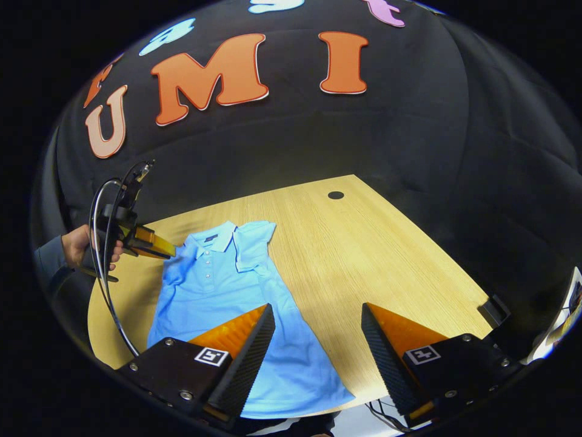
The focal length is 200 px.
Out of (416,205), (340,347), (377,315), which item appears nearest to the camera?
(377,315)

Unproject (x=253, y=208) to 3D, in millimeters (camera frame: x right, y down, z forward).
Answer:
(-121, -37, 622)

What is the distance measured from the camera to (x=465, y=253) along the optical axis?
2.023 ft

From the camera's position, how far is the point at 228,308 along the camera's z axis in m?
0.31

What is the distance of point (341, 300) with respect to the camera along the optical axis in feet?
0.98

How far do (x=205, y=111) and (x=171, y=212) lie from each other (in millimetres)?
439

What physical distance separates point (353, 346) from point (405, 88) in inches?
32.21

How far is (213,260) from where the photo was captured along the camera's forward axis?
43.1 cm

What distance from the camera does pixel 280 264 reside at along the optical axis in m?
0.40

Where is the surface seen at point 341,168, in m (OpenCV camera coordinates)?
(0.186, -0.217, 0.701)

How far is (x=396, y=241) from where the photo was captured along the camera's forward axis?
1.311 ft

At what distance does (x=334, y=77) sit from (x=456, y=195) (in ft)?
2.11

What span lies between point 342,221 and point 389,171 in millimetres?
389

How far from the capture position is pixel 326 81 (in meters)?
0.44

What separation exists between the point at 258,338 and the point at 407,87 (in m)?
0.80

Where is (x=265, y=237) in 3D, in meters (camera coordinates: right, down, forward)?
(-0.065, 0.052, 0.481)

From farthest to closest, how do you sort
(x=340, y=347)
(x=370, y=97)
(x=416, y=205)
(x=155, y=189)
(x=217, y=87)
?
(x=416, y=205)
(x=155, y=189)
(x=370, y=97)
(x=217, y=87)
(x=340, y=347)

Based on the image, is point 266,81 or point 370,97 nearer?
point 266,81

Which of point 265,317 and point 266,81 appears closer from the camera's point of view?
point 265,317

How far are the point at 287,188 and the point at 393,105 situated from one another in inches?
20.98

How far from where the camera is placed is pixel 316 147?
0.62 m

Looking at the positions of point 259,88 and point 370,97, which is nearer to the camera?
point 259,88

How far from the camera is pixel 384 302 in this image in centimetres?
27.7
